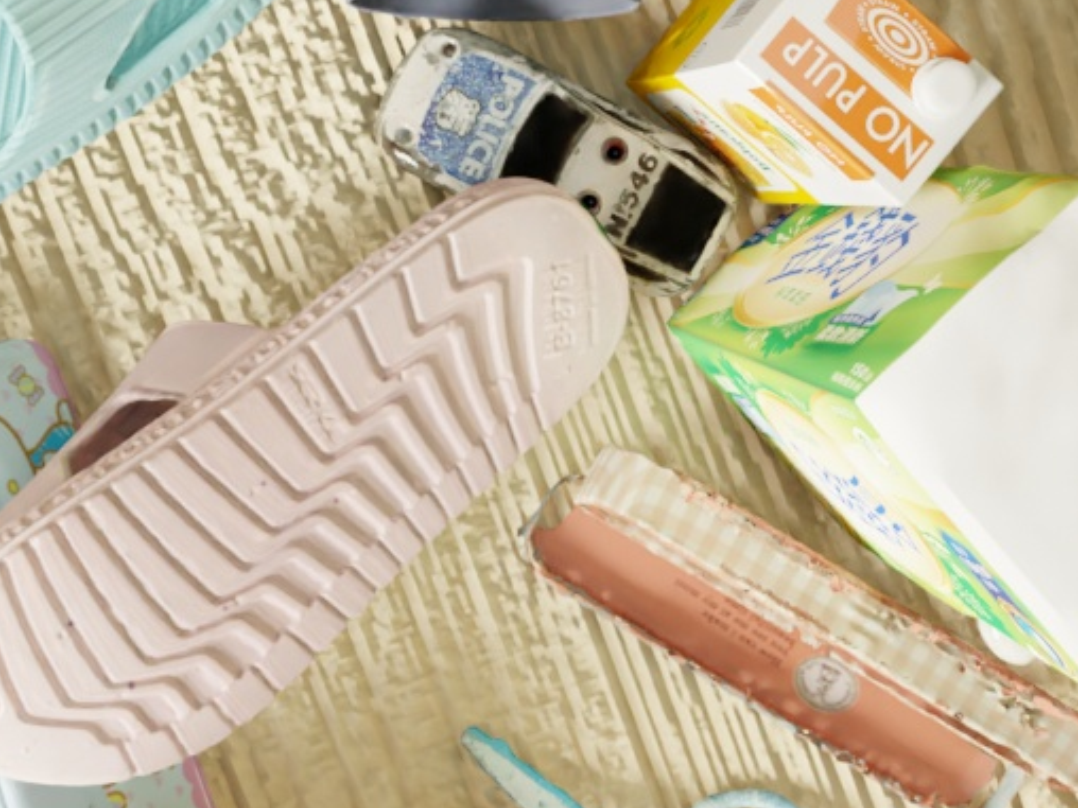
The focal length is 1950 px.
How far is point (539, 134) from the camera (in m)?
0.57
